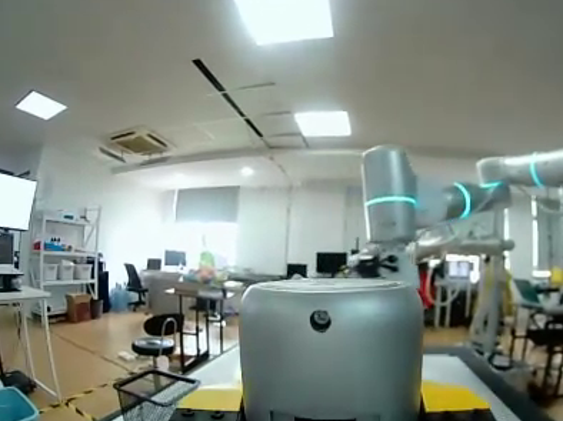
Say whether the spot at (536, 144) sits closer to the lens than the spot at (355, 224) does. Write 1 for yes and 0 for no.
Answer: 1
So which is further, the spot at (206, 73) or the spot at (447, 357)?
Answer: The spot at (206, 73) is further away.
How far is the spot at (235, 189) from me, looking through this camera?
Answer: It's roughly 542cm from the lens.
